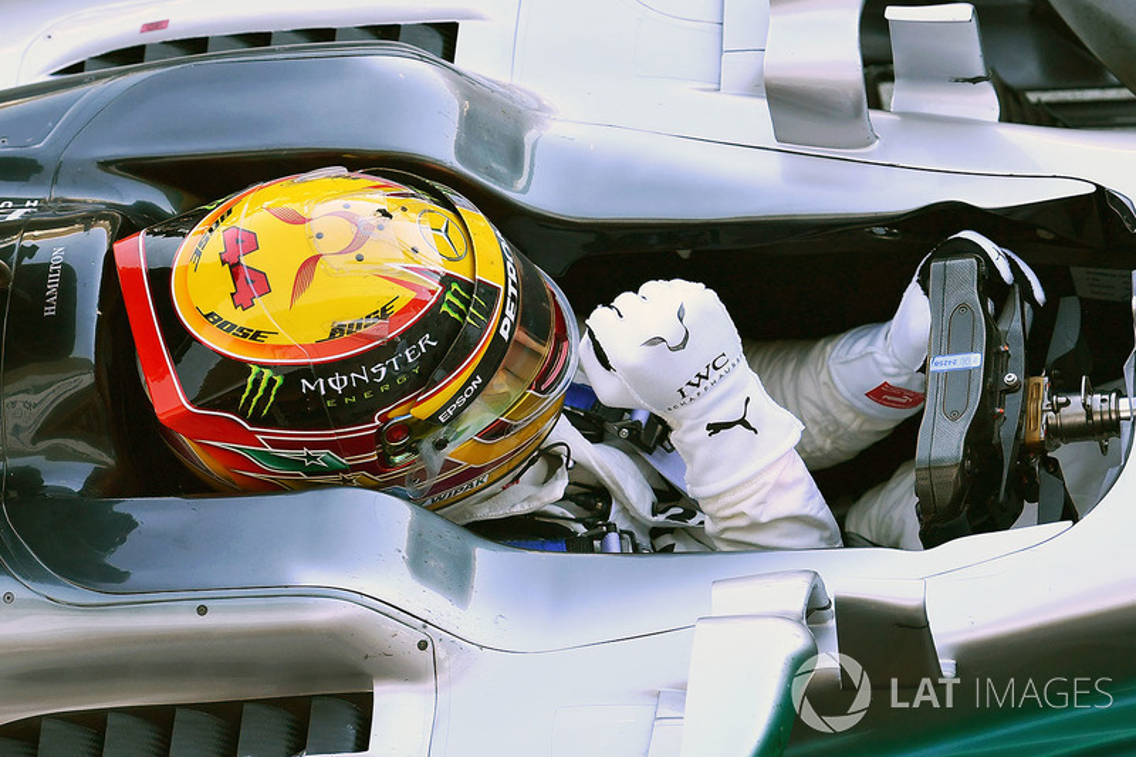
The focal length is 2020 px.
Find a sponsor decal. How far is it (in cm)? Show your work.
Position in the image: (371, 374)
Opposite edges: (306, 394), (436, 345)
Size in the image = sqrt((436 - 306)^2 + (394 - 345)^2) = 139 px
Actual size: about 9.3 cm
Depth = focal length * actual size / size in the image = 2020 * 9.3 / 139 = 135.2 cm
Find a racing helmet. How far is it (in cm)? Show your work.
Position in the image: (345, 340)
Opposite edges: (128, 306), (571, 369)
Size in the image = sqrt((571 - 128)^2 + (369 - 306)^2) = 447 px
Actual size: about 30.4 cm
Depth = focal length * actual size / size in the image = 2020 * 30.4 / 447 = 137.4 cm
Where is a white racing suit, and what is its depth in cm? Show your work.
Position in the image: (741, 419)
Opposite edges: (443, 513), (1044, 300)
Size in the image = sqrt((1044 - 443)^2 + (513 - 300)^2) = 638 px
Actual size: about 47.8 cm
Depth = focal length * actual size / size in the image = 2020 * 47.8 / 638 = 151.3 cm
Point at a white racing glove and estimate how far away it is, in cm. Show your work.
Position in the image: (689, 382)
Opposite edges: (615, 300), (766, 467)
Size in the image = sqrt((766 - 615)^2 + (467 - 300)^2) = 225 px
Actual size: about 16.5 cm
Depth = focal length * actual size / size in the image = 2020 * 16.5 / 225 = 148.1 cm
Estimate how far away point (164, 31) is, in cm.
184.6
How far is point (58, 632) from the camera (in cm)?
133.7
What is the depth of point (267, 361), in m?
1.341
